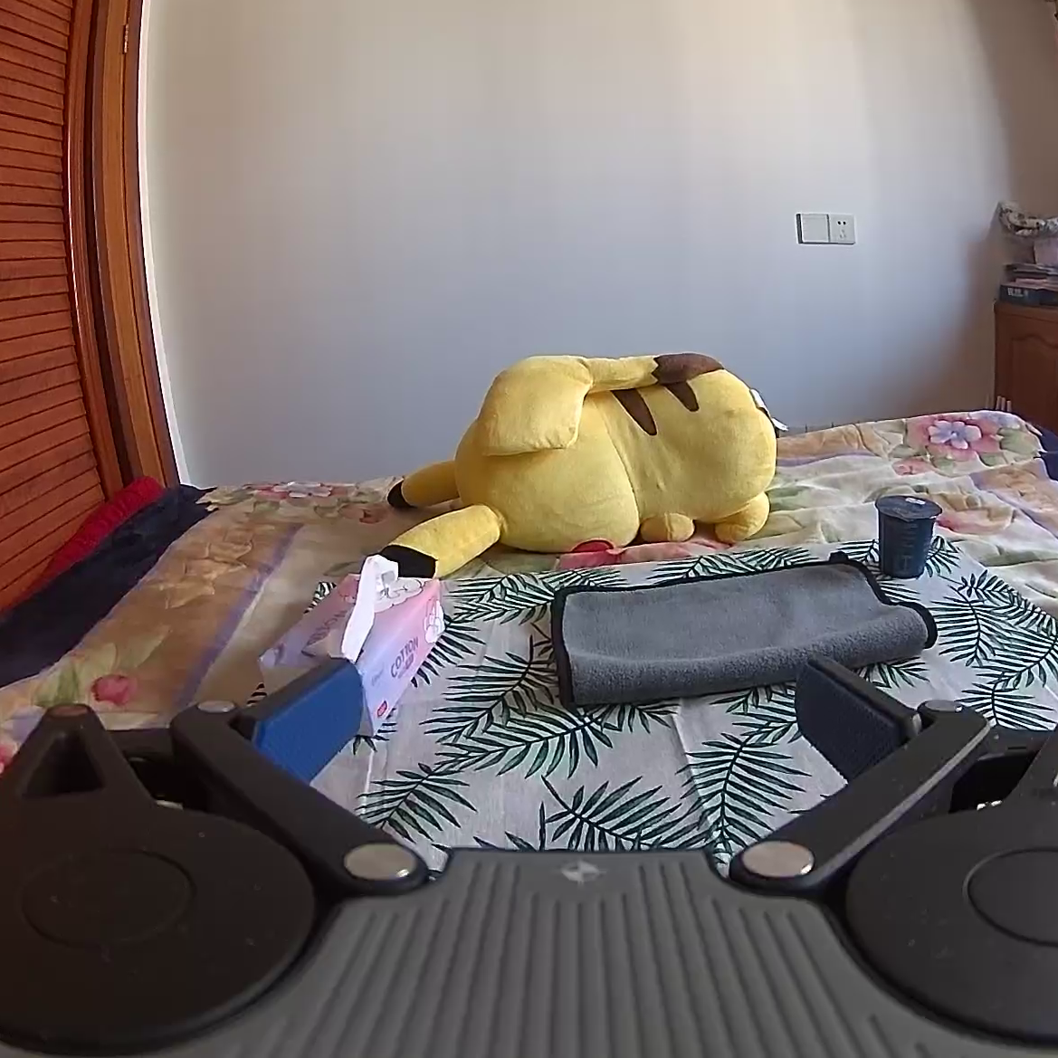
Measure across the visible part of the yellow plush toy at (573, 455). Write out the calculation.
Physical span ≈ 21.8 cm
Endpoints: (562, 356), (584, 542)
Span in the image = √((584 - 562)² + (542 - 356)²) = 187 px
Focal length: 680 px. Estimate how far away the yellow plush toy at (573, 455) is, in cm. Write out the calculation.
Depth = focal length · physical span / span in the image = 680 · 21.8 / 187 = 79.3 cm
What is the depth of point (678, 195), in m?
1.629
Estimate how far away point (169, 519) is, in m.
0.805
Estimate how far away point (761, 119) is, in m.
1.561
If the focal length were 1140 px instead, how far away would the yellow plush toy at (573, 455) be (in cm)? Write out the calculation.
Depth = focal length · physical span / span in the image = 1140 · 21.8 / 187 = 132.9 cm
